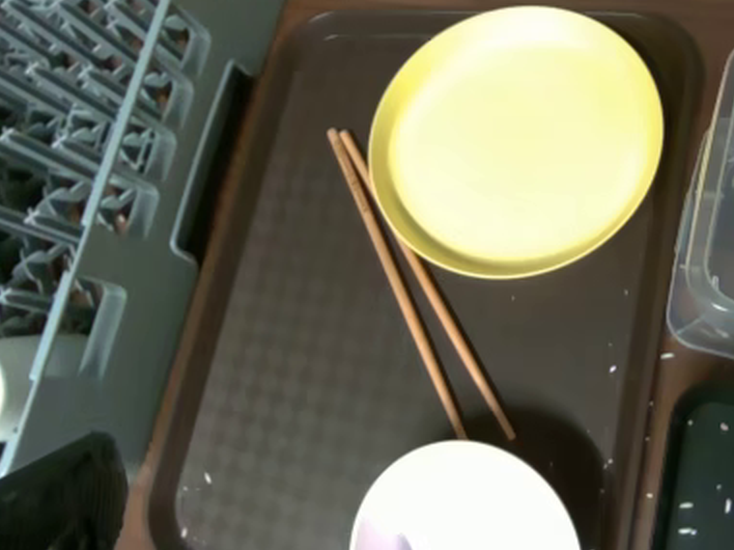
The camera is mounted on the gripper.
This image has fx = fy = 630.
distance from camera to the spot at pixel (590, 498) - 13.2in
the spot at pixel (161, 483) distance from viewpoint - 17.4in
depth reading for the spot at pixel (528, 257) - 14.9in
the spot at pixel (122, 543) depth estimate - 17.7in
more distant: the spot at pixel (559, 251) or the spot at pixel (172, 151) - The spot at pixel (172, 151)
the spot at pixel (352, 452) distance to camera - 15.6in
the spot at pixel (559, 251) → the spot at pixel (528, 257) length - 0.7in
